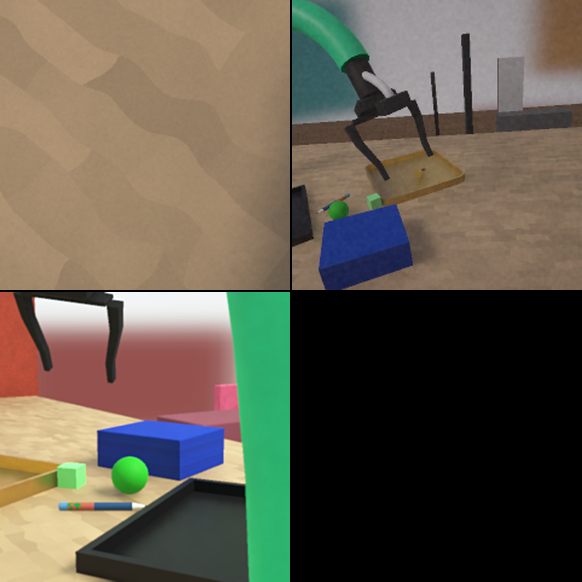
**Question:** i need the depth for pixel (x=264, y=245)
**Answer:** 0.224 metres

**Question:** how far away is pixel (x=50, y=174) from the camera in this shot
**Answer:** 0.243 metres

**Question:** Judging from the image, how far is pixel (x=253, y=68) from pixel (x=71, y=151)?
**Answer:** 0.063 metres

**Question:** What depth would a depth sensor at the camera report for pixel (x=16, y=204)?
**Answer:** 0.244 metres

